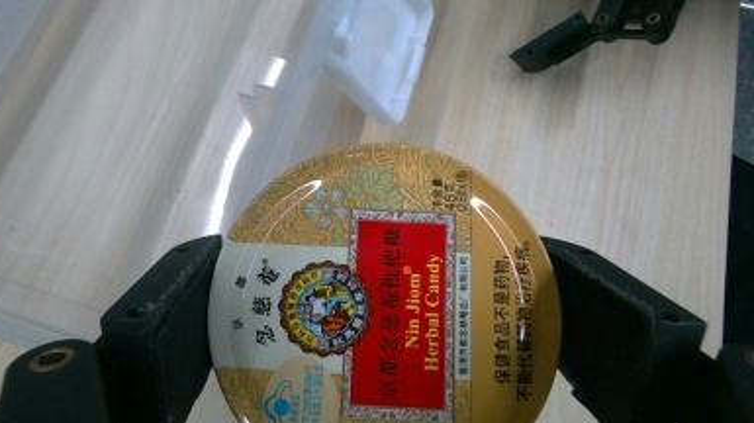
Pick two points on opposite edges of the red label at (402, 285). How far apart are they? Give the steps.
Physical span ≈ 3.5 cm
Edge pixels: (397, 405), (406, 221)
Span in the image = √((406 − 397)² + (405 − 221)²) = 184 px
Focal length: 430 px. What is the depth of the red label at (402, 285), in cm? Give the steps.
Distance = focal length × physical span ÷ span in the image = 430 × 3.5 ÷ 184 = 8.2 cm
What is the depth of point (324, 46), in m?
0.156
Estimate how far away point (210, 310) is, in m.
0.084
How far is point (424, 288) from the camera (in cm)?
8.1
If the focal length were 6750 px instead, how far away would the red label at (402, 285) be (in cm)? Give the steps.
Distance = focal length × physical span ÷ span in the image = 6750 × 3.5 ÷ 184 = 128.4 cm
